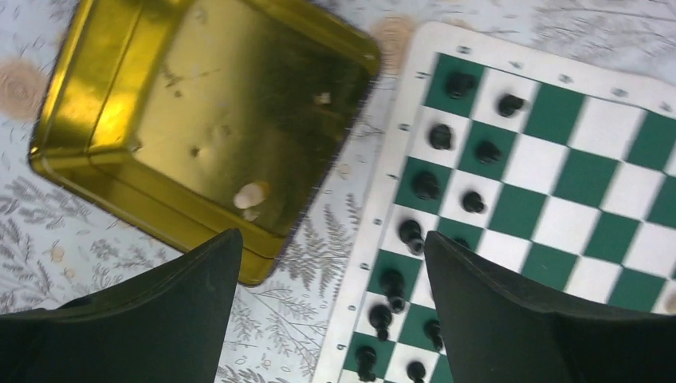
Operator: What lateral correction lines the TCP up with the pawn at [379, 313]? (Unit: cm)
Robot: The left-right offset of the pawn at [379, 313] with respect to the end effector is 3.3cm right.
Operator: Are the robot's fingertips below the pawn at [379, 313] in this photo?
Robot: No.
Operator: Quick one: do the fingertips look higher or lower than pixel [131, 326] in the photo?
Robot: In the photo, the fingertips appear higher than pixel [131, 326].
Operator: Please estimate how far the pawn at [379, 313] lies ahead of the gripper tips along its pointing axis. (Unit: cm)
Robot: The pawn at [379, 313] lies ahead of the gripper tips, along the gripper axis, by 2.1cm.
